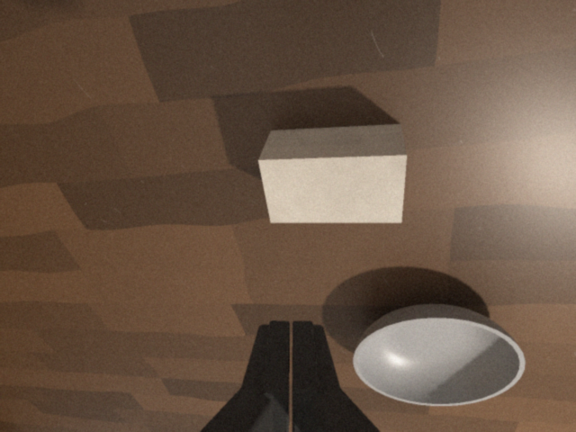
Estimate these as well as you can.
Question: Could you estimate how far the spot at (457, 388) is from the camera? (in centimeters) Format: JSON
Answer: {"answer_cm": 28.2}

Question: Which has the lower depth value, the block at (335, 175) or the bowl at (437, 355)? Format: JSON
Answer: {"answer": "block"}

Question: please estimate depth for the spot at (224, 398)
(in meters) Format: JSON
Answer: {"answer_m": 0.401}

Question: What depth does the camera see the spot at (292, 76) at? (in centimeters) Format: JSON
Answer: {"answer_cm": 17.5}

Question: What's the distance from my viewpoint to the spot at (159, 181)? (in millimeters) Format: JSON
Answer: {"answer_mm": 227}

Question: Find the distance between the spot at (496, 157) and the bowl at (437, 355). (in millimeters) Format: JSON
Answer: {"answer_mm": 173}

